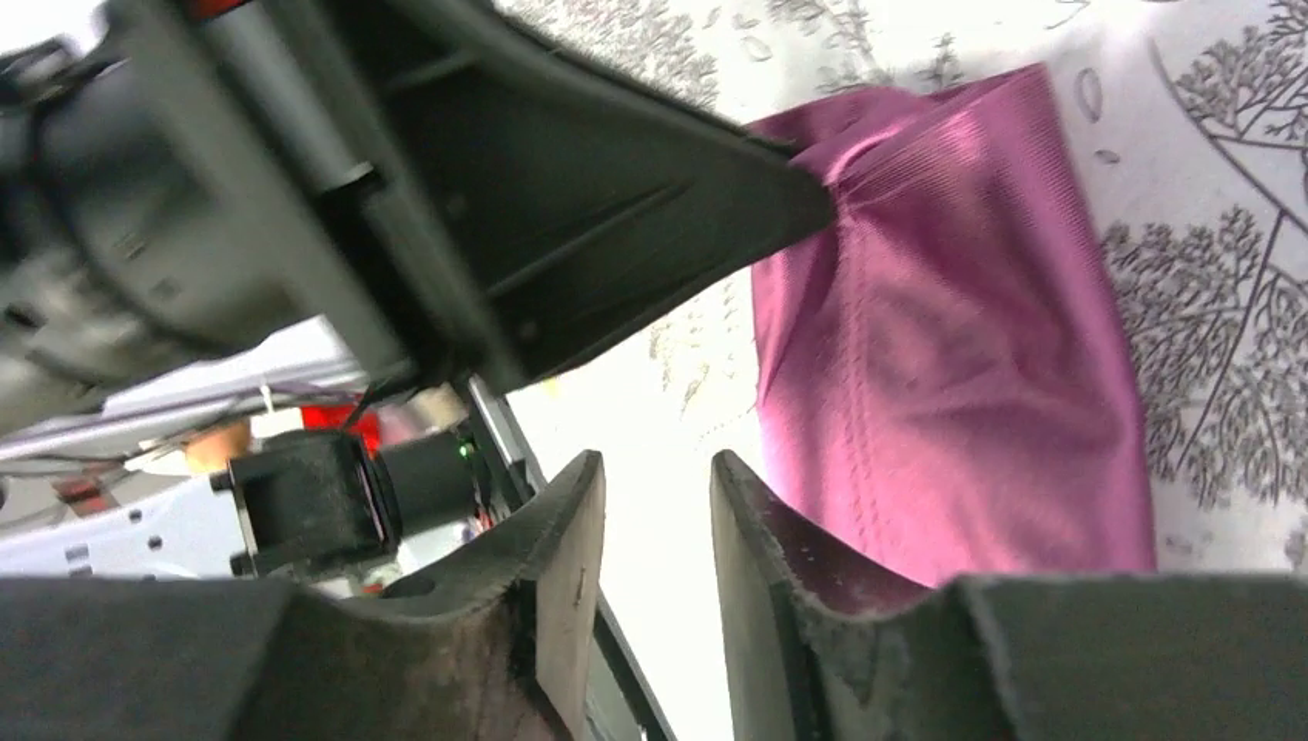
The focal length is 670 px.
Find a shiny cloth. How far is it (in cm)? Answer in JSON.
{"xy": [950, 417], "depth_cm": 13.2}
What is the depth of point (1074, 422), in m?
0.114
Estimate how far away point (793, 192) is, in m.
0.143
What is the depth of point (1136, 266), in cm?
11.5
